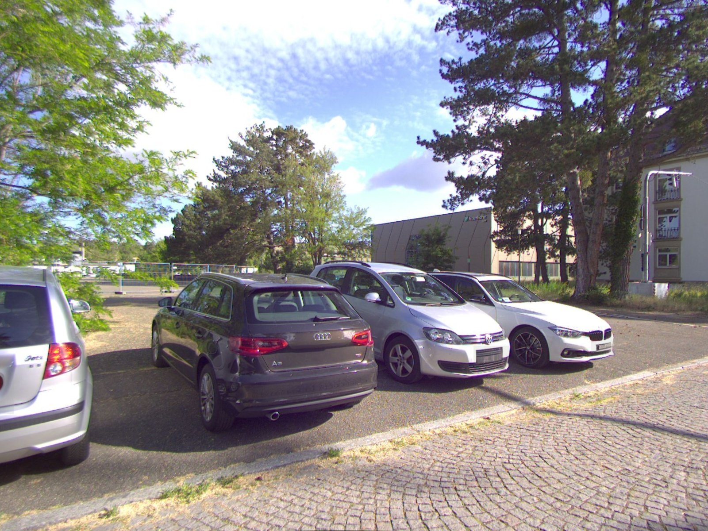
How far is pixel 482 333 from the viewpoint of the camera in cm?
593

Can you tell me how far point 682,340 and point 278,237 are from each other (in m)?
45.0

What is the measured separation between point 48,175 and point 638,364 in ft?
35.7

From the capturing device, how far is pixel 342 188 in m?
50.6

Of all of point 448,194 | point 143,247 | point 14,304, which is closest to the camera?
point 14,304

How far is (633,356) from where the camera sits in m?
8.11

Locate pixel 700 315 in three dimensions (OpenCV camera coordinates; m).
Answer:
(11.43, 1.58, 14.71)

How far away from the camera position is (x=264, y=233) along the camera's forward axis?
53.5 metres

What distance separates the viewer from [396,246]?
75066 millimetres

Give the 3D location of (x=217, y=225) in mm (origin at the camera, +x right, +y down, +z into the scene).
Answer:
(-14485, -4081, 45752)

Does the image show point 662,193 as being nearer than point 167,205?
No

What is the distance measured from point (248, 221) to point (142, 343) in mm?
41444

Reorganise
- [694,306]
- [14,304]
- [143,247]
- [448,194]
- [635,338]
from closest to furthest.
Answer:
[14,304] < [635,338] < [143,247] < [694,306] < [448,194]

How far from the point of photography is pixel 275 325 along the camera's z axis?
13.0 ft

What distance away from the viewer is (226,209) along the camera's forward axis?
158 ft

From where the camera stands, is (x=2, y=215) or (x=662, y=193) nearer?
(x=2, y=215)

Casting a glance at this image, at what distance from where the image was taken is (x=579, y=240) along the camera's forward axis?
20.1 m

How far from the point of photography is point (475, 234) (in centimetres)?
6084

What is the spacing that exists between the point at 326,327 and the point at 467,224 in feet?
199

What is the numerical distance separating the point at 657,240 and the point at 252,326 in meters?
48.8

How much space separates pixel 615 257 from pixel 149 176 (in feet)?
62.8

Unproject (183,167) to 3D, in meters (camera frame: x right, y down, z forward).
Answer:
(-4.32, -2.38, 10.94)

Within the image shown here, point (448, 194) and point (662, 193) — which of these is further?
point (662, 193)
